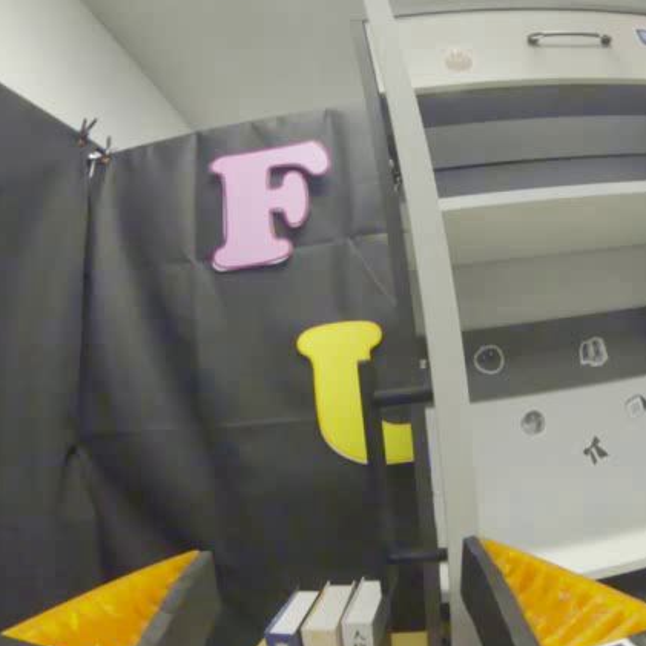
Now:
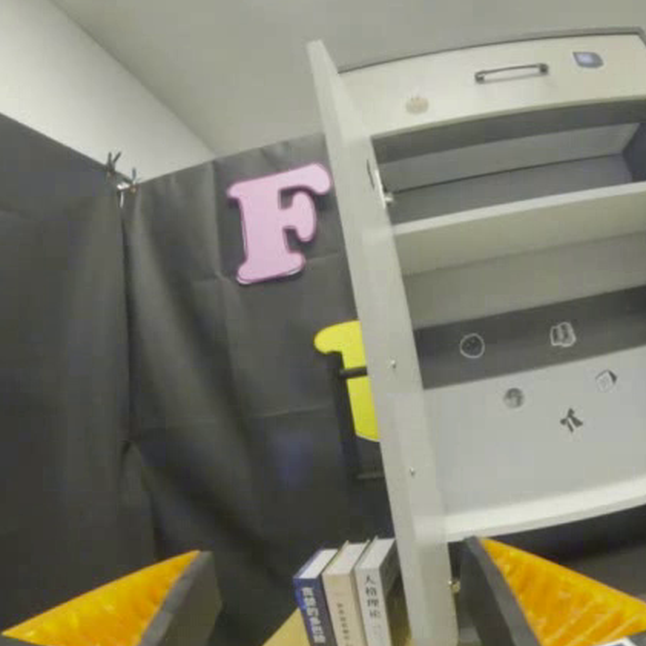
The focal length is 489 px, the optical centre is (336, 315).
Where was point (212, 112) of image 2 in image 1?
[196, 91]
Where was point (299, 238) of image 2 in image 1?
[288, 223]
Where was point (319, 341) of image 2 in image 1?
[303, 342]
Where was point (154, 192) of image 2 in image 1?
[128, 163]
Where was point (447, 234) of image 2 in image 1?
[494, 215]
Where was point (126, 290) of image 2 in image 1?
[86, 271]
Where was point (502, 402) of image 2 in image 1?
[520, 427]
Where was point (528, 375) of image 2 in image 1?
[551, 396]
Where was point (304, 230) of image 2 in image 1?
[294, 215]
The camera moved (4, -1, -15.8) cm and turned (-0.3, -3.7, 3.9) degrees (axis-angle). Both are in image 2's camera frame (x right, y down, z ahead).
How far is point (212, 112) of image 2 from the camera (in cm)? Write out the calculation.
In image 1: (196, 91)
Lens distortion: too large to triangulate
Depth ≈ 272.4 cm
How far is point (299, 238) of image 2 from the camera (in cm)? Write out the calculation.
In image 1: (288, 223)
Lens distortion: too large to triangulate
Depth ≈ 123.8 cm
